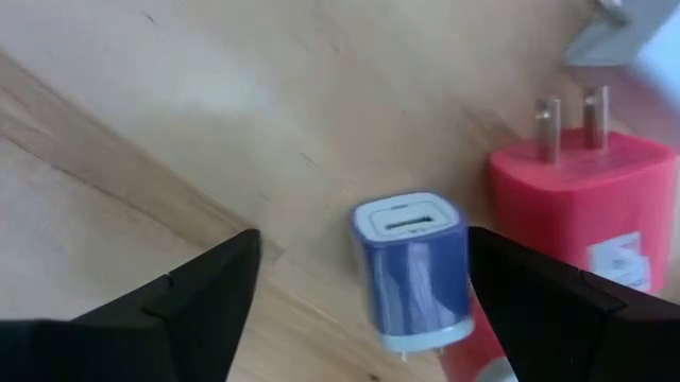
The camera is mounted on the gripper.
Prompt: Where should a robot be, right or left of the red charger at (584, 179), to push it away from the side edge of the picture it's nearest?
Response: right

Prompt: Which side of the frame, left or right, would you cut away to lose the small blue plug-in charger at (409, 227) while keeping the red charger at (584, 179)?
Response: left

